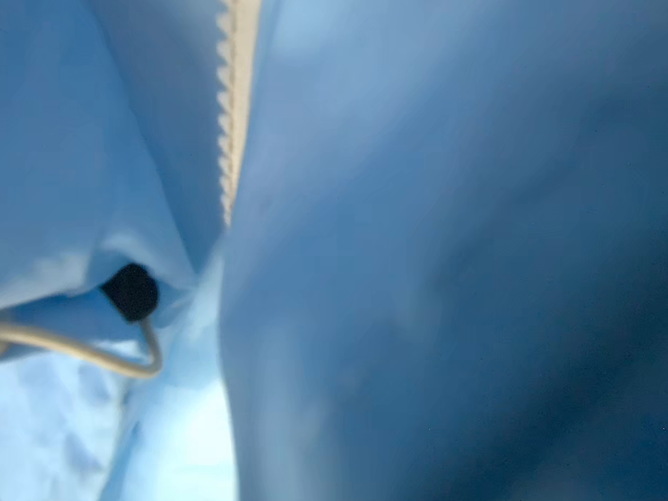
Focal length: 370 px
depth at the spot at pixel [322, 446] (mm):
97
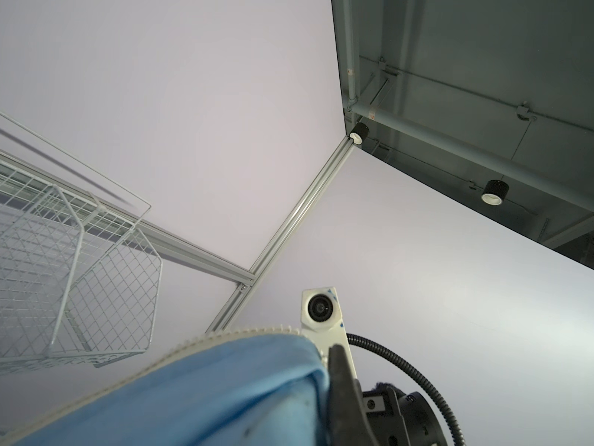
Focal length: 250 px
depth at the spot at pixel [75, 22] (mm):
253
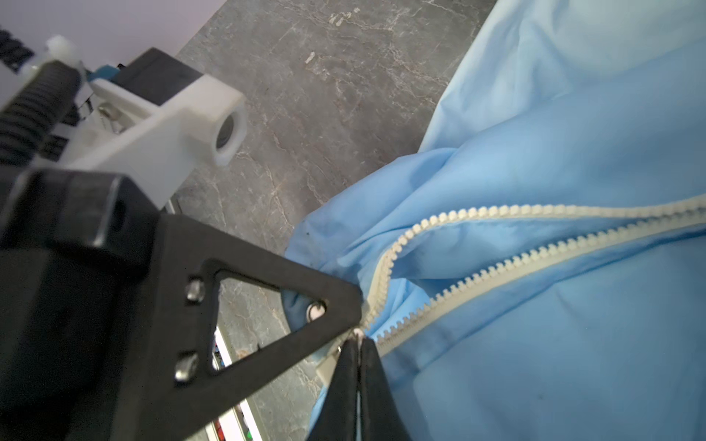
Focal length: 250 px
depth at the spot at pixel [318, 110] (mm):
265
